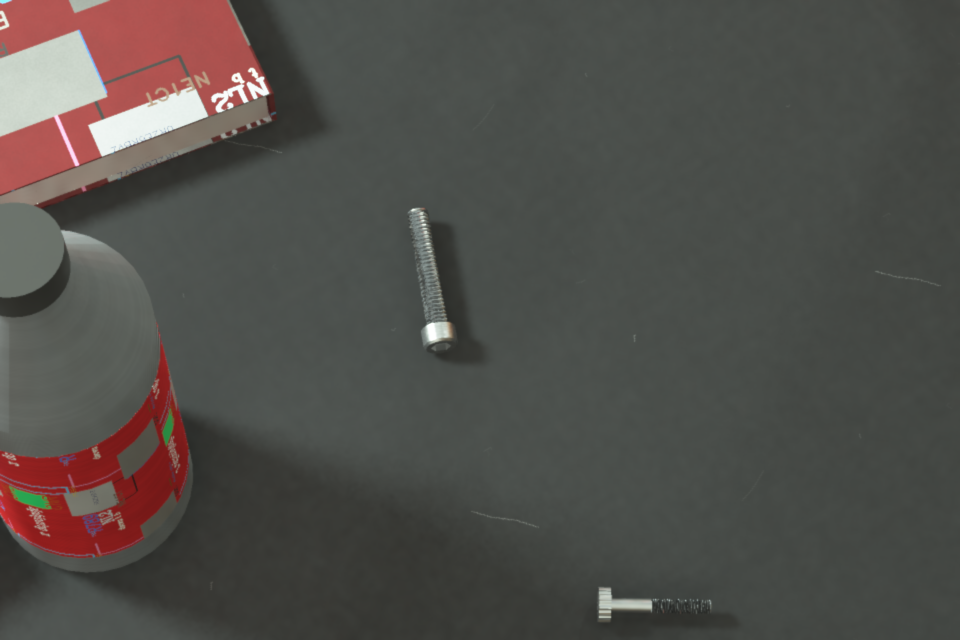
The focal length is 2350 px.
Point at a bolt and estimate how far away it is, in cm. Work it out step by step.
Position in the image: (645, 605)
Opposite edges: (597, 605), (711, 605)
Span in the image = 711 - 597 = 114 px
Real span ~ 3.9 cm
Distance = focal length * real span / span in the image = 2350 * 3.9 / 114 = 80.4 cm
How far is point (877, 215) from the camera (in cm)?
87.2
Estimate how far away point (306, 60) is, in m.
0.896
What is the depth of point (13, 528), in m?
0.794
